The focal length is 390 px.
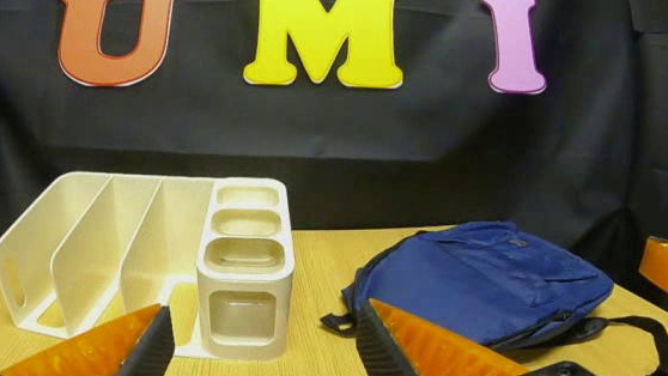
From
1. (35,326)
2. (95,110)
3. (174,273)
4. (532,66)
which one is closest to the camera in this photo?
(35,326)

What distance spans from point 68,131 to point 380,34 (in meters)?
0.735

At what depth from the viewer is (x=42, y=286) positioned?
0.396 meters

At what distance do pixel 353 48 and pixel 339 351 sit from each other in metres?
0.667

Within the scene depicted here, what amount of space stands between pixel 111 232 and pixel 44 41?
0.554 m

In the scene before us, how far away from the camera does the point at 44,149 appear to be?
669 millimetres

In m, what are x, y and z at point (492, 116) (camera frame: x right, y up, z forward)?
(0.388, 0.183, 0.855)

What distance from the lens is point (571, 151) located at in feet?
2.721

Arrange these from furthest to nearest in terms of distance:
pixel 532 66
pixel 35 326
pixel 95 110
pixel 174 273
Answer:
1. pixel 532 66
2. pixel 95 110
3. pixel 174 273
4. pixel 35 326

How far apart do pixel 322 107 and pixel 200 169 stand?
11.87 inches

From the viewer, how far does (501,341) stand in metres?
0.396

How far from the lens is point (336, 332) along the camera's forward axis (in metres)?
0.485

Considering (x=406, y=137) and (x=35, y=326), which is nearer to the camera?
(x=35, y=326)

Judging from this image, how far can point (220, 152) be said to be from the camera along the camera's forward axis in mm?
771

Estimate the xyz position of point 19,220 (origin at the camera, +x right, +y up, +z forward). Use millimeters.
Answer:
(-382, -59, 355)

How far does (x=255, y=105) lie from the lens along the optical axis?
0.768m

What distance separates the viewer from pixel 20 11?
56.8 centimetres

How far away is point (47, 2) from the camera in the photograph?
23.18 inches

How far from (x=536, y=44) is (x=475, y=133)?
30.6 cm

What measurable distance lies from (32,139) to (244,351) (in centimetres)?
70.8

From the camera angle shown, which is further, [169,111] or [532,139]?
[532,139]

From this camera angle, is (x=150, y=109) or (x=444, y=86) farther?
(x=444, y=86)

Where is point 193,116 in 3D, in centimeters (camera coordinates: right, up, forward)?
(-29.0, 16.6, 74.1)
